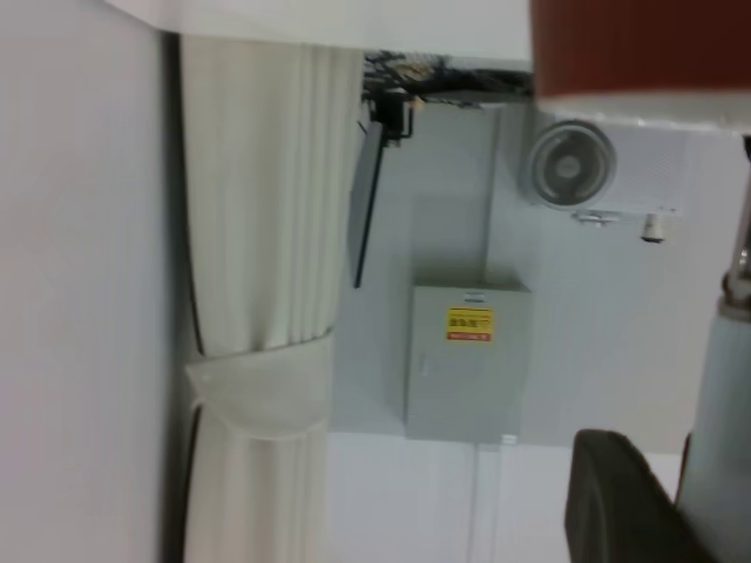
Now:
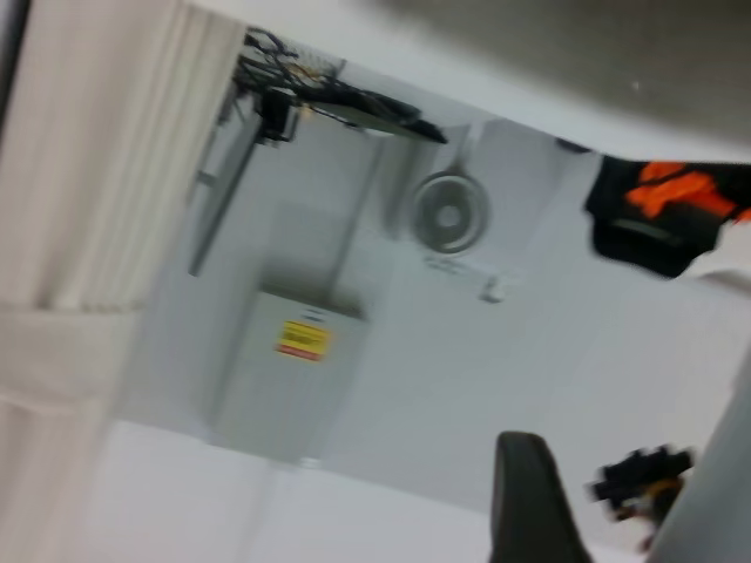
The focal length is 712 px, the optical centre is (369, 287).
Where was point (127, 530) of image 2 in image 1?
[354, 536]
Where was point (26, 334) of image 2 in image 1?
[250, 376]
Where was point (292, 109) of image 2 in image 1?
[406, 105]
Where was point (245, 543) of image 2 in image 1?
[465, 529]
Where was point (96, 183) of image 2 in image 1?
[275, 231]
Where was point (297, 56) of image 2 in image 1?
[404, 58]
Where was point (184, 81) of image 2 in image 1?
[325, 119]
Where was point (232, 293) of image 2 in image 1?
[392, 296]
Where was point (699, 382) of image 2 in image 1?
out of view
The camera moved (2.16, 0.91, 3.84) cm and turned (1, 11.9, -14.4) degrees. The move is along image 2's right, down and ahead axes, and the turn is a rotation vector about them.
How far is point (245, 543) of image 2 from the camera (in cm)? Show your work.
In image 1: (465, 529)
Lens distortion: small
Corrected for the turn = (465, 529) rotated by (-1, -11.9, 14.4) degrees = (253, 541)
Shift in x = 253 - 245 = 8 px, too small to triangulate
Depth: about 324.2 cm
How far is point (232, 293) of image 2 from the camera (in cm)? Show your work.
In image 1: (392, 296)
Lens distortion: small
Corrected for the turn = (392, 296) rotated by (-1, -11.9, 14.4) degrees = (240, 295)
Shift in x = 240 - 232 = 8 px, too small to triangulate
Depth: about 303.4 cm
